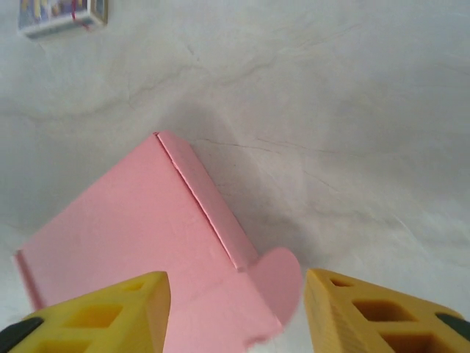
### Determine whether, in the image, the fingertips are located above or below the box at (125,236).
below

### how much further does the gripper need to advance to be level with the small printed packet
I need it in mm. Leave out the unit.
222

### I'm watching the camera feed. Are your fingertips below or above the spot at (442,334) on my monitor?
above

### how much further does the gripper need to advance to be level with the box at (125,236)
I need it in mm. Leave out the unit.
83

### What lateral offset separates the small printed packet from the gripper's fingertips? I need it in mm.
152 left

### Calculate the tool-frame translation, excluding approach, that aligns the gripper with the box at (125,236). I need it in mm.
71 left, then 45 down

